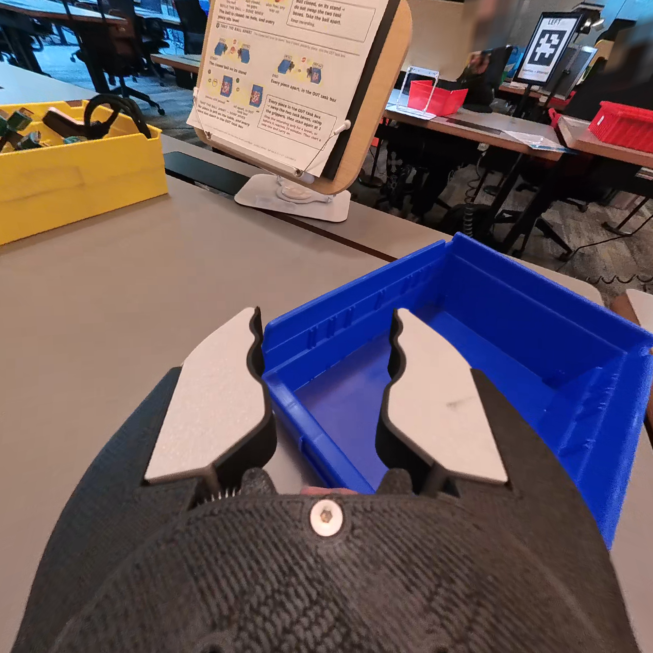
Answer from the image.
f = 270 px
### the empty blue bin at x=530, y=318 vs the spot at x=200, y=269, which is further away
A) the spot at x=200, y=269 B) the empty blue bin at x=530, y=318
A

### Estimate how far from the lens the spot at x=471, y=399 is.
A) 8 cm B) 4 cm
A

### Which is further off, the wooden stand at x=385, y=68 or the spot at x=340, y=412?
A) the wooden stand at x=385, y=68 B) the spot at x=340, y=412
A

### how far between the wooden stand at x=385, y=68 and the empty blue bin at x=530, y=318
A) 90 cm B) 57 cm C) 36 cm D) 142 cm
C

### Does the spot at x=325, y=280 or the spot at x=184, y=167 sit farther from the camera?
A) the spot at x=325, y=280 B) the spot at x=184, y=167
B

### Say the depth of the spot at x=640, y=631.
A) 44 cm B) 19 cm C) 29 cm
B

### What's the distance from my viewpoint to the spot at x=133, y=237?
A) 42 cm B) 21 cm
A

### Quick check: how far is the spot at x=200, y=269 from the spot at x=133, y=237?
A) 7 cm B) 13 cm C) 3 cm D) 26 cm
B

